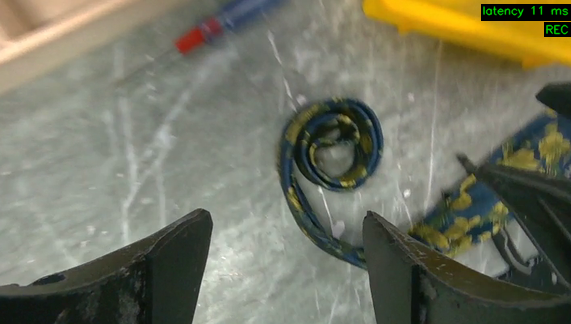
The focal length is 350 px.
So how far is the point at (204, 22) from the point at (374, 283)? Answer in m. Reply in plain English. From the point at (204, 22) to the point at (374, 283) it is 0.249 m.
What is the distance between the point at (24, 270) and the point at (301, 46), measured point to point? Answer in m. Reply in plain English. The distance separating the point at (24, 270) and the point at (301, 46) is roughly 0.290 m.
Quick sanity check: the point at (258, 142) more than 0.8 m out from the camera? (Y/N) N
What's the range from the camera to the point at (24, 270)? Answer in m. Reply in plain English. The point at (24, 270) sits 0.275 m from the camera.
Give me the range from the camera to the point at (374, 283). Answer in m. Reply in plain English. The range from the camera to the point at (374, 283) is 0.122 m.
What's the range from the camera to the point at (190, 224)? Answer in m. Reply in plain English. The scene depth at the point at (190, 224) is 0.121 m.
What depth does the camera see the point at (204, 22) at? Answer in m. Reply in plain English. In this image, the depth of the point at (204, 22) is roughly 0.290 m.
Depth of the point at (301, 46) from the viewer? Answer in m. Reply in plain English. The scene depth at the point at (301, 46) is 0.312 m.
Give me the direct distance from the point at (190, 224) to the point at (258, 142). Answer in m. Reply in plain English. Between the point at (190, 224) and the point at (258, 142), the distance is 0.192 m.
